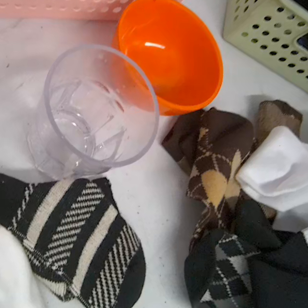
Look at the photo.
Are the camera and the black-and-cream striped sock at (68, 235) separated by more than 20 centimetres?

yes

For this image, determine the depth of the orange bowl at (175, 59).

35.6 centimetres

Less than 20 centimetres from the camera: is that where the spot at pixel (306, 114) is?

no

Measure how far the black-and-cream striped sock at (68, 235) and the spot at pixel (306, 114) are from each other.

37.2 centimetres

